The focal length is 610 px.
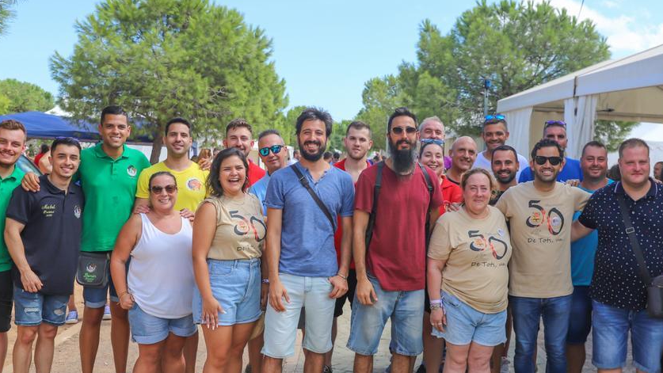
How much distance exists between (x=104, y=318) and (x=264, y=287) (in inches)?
137

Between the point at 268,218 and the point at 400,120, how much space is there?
3.41 feet

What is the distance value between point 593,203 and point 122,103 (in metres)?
21.5

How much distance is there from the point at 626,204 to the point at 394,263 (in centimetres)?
152

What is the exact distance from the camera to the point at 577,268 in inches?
164

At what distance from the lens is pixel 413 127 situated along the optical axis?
152 inches

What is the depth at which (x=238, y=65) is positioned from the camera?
25.9m

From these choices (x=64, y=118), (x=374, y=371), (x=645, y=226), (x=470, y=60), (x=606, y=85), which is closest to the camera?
(x=645, y=226)

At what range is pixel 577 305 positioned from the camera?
4.14 m

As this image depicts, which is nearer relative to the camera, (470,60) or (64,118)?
(64,118)

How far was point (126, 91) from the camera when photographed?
2310 centimetres

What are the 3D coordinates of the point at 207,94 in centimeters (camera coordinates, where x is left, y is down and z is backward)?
(485, -362, -2468)

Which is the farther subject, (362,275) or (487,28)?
(487,28)

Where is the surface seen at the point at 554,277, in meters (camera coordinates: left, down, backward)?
(-1.47, 0.60, -3.87)

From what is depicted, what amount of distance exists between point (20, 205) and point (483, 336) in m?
3.08

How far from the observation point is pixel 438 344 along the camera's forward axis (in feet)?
14.8

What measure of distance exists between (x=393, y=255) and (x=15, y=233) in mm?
2400

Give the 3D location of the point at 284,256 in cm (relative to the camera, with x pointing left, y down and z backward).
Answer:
(29, 44, -378)

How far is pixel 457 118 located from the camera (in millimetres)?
36727

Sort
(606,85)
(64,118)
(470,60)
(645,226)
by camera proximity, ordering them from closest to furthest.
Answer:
(645,226) < (606,85) < (64,118) < (470,60)

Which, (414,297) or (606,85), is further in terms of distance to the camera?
(606,85)

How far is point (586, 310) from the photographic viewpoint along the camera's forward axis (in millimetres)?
4142

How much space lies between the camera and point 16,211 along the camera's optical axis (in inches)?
158
